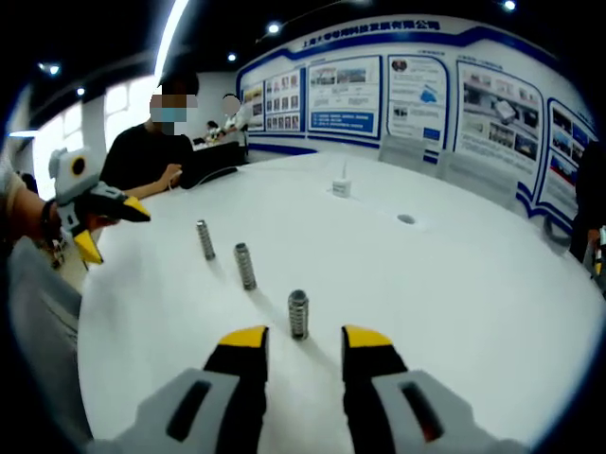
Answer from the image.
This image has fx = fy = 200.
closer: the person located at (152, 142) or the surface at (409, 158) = person located at (152, 142)
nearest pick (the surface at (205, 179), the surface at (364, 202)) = surface at (364, 202)
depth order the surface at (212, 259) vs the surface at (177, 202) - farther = surface at (177, 202)
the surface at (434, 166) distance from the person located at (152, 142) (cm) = 216.4
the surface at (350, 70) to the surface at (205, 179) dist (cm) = 228.6
